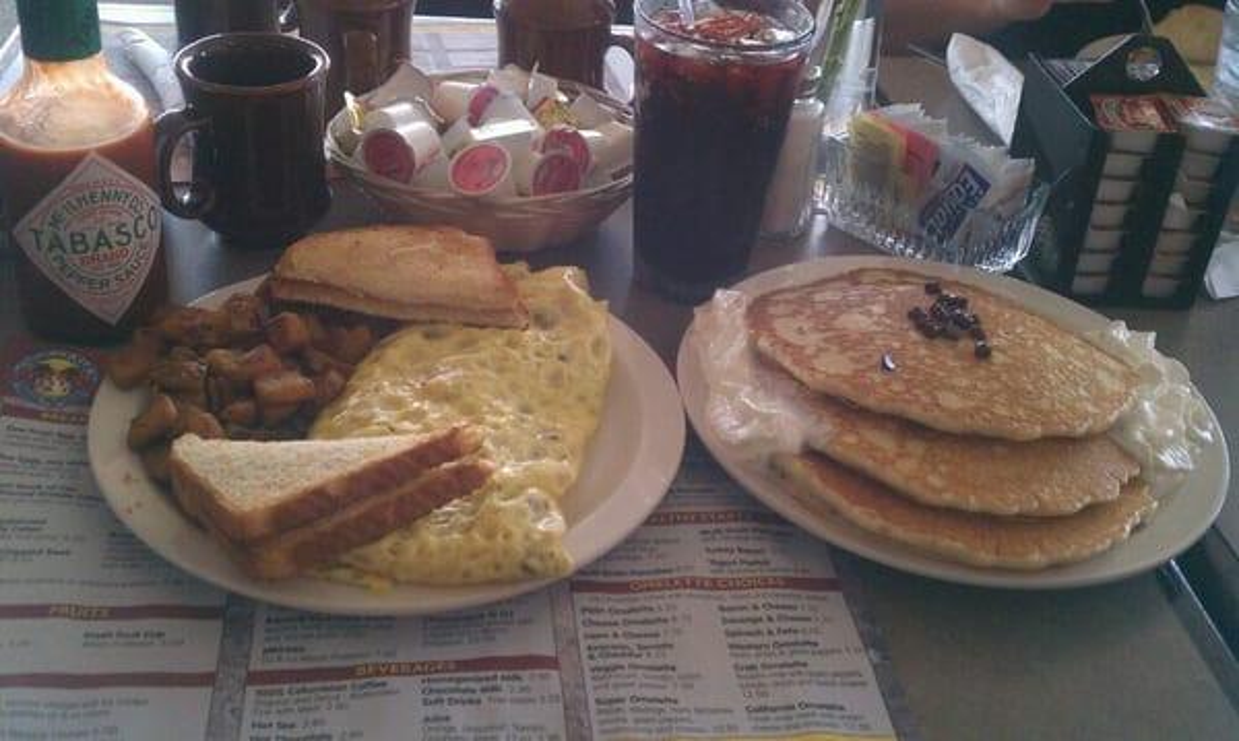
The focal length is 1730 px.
1. Estimate the camera's range to the white plate with omelet at 461,529.
a: 36 centimeters b: 74 centimeters
b
2. Give me the depth of the spot at 428,413.
a: 163 centimeters b: 81 centimeters
b
3. Nearer to camera: the spot at 106,558, or the condiment holder basket at 498,211?
a: the spot at 106,558 b: the condiment holder basket at 498,211
a
